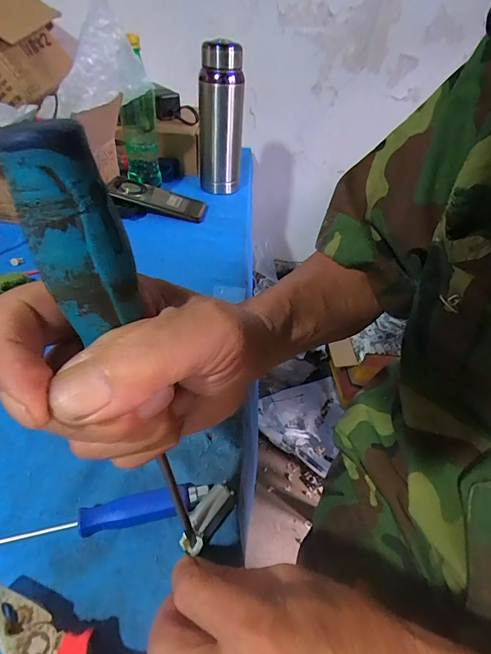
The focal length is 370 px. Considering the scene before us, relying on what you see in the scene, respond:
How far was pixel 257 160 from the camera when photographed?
0.950 meters

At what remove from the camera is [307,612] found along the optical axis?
179 mm

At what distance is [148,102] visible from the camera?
0.619 metres

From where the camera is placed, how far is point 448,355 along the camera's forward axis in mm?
254

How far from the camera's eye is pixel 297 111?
0.911 meters

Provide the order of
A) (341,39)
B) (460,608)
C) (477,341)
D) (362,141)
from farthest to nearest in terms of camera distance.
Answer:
(362,141) → (341,39) → (460,608) → (477,341)

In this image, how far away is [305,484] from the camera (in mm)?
942

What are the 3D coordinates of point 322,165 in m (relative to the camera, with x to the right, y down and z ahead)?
(0.204, -0.431, 0.992)

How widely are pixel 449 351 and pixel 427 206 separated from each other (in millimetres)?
106

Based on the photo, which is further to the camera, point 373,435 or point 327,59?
point 327,59

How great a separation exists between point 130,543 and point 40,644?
67mm

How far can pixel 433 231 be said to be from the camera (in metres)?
0.265

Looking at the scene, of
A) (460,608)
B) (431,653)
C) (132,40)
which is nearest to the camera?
(431,653)

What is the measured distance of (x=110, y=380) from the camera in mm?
121

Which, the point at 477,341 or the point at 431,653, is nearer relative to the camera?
the point at 431,653

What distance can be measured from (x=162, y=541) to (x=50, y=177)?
0.247m

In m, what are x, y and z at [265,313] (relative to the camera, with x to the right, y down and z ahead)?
(0.011, -0.008, 0.213)

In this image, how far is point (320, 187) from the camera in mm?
1037

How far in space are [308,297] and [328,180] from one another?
86.7 centimetres

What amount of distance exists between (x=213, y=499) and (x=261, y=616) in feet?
0.324

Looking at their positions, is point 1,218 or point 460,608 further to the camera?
point 1,218

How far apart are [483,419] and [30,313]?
0.903 ft

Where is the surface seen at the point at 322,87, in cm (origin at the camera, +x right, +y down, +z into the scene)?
(18.5, -57.4, 89.1)
